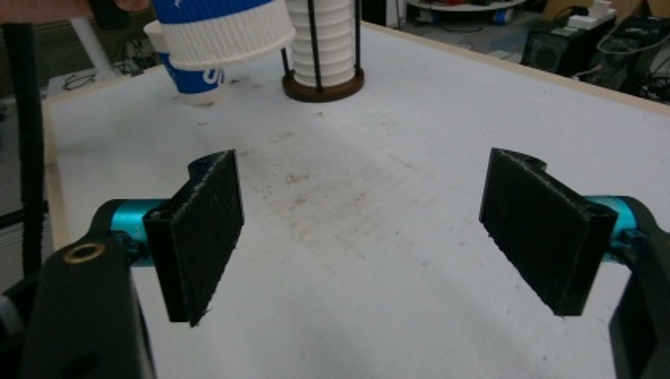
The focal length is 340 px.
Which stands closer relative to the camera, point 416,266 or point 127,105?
point 416,266

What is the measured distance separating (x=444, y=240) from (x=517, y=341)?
0.247 ft

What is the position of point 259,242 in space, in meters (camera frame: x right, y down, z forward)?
(-0.055, 0.039, 0.250)

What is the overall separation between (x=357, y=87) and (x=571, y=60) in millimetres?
1492

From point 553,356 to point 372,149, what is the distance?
0.696 feet

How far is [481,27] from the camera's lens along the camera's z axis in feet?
9.278

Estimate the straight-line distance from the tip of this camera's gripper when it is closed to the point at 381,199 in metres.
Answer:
0.166

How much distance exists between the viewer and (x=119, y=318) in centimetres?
5.0

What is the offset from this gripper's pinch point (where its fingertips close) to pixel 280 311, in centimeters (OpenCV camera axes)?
(-4.2, 6.8, 9.5)

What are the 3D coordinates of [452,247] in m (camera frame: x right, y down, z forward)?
(0.080, 0.040, 0.234)

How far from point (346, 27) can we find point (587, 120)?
27.0 centimetres

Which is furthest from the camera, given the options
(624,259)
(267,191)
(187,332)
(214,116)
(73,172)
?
(214,116)

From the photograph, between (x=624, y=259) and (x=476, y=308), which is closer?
(x=624, y=259)

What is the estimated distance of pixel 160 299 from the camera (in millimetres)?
220

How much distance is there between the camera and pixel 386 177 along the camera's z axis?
0.296m

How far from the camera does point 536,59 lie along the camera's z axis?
1.524 metres

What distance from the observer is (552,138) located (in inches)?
12.64

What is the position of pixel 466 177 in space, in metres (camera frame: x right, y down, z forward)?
(0.111, -0.009, 0.288)

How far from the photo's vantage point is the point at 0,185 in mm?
1458

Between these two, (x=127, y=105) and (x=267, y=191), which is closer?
(x=267, y=191)

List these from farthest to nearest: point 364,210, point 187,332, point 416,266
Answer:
point 364,210
point 416,266
point 187,332

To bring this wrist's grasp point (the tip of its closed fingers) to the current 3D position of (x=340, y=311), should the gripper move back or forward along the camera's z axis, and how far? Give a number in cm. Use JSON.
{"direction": "forward", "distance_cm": 9.2}

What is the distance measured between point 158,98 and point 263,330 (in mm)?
383

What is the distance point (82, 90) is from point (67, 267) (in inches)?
22.34

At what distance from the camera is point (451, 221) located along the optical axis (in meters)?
0.251

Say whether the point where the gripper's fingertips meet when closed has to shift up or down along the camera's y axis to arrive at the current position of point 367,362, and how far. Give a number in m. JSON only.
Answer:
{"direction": "down", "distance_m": 0.085}

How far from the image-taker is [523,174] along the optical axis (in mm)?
91
